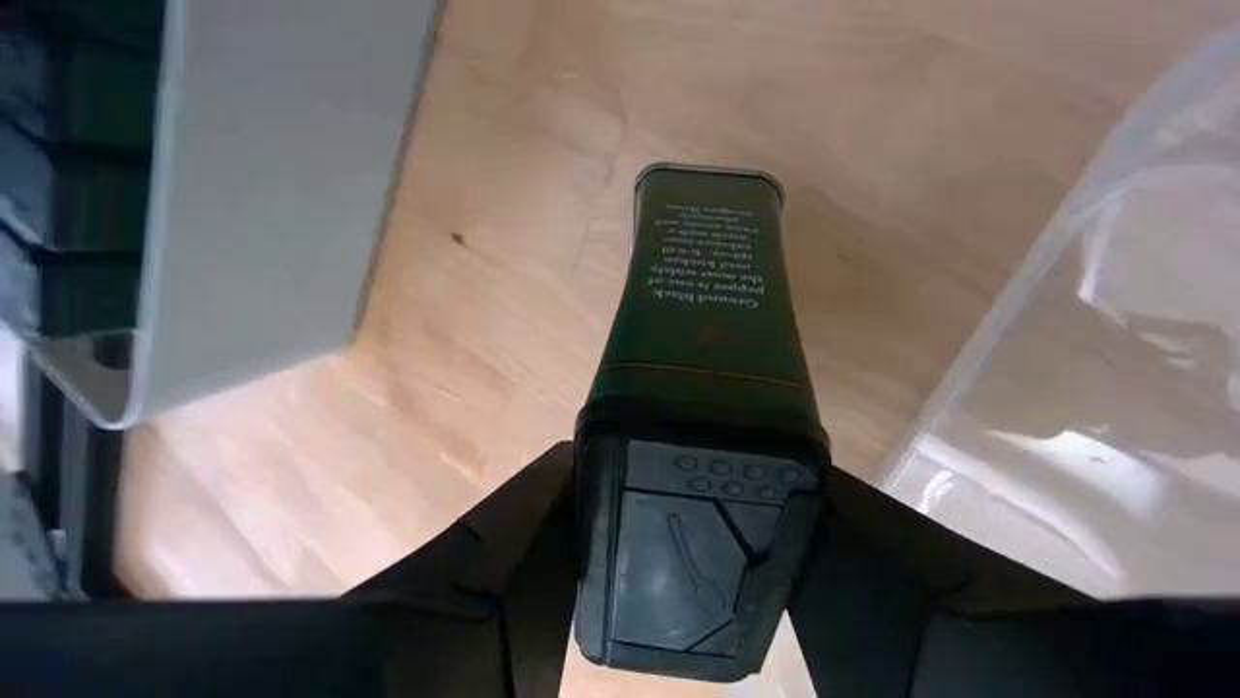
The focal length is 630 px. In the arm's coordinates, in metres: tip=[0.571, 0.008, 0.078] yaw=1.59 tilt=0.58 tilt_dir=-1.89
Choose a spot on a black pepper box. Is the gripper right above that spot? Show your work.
Black pepper box: at (708, 291)
Going straight down, the gripper lands at: (802, 388)
Gap right in the image ≈ 0.010 m (measured in the arm's xy plane; from this camera angle, the point appears left of the landing spot)
Gap up in the image ≈ 0.031 m
Image right, in the arm's axes = (cos(yaw), sin(yaw)) = (cos(1.59), sin(1.59)) = (-0.019, 1.000)
Image up, in the arm's axes = (-sin(yaw), cos(yaw)) = (-1.000, -0.019)
Move = gap right × image right + gap up × image up = 0.010 × (-0.019, 1.000) + 0.031 × (-1.000, -0.019) = (-0.031, 0.009) m
Goal = tip + move = (0.571, 0.008) + (-0.031, 0.009) = (0.540, 0.017) m
Length of the move = √((-0.031)² + 0.009²) = 0.032 m
Lined up (within 0.02 m)? 0.032 ≥ 0.02, so no
